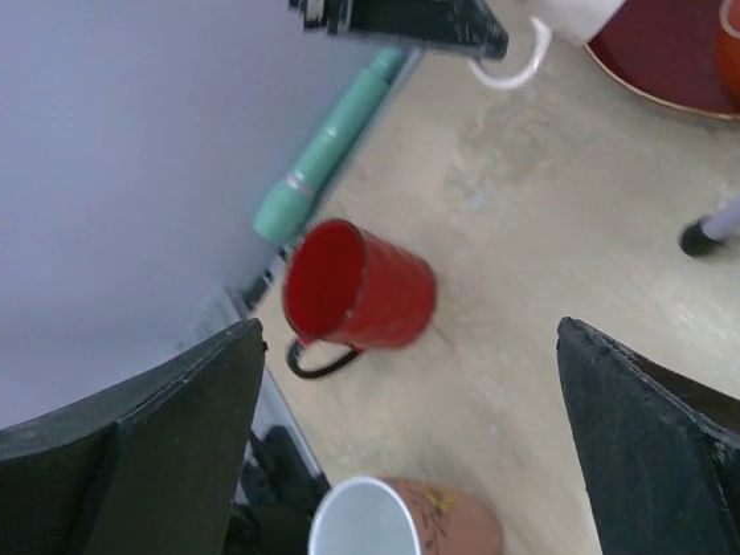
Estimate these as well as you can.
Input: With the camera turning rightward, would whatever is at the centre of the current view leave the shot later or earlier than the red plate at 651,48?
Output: earlier
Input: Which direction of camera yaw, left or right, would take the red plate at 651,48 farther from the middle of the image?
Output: left
